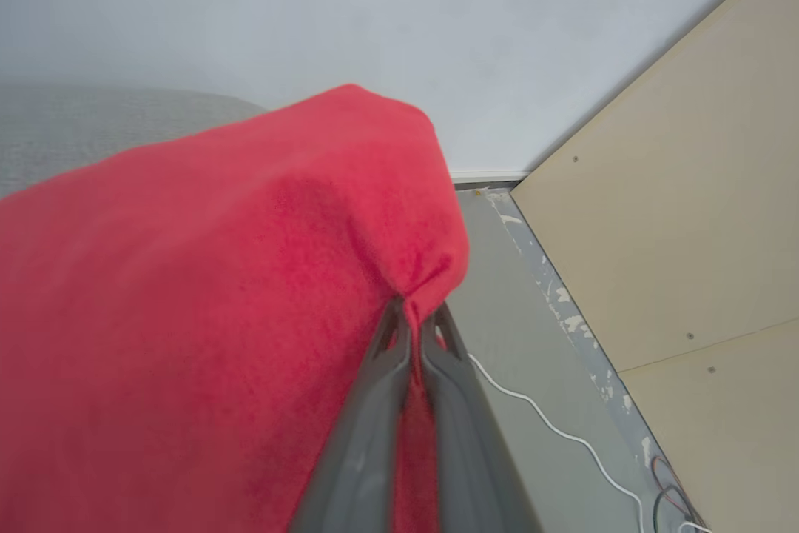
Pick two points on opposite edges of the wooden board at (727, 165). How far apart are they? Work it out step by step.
Real span ≈ 63.7 cm
Edges: (687, 36), (778, 323)
Span in the image = √((778 - 687)² + (323 - 36)²) = 301 px
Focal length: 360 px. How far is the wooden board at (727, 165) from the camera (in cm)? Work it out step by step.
Depth = focal length × real span / span in the image = 360 × 63.7 / 301 = 76.2 cm
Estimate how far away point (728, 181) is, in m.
0.76
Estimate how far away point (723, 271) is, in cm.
80.7
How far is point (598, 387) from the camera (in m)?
0.96
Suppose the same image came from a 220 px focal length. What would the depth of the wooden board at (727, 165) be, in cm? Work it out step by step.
Depth = focal length × real span / span in the image = 220 × 63.7 / 301 = 46.6 cm
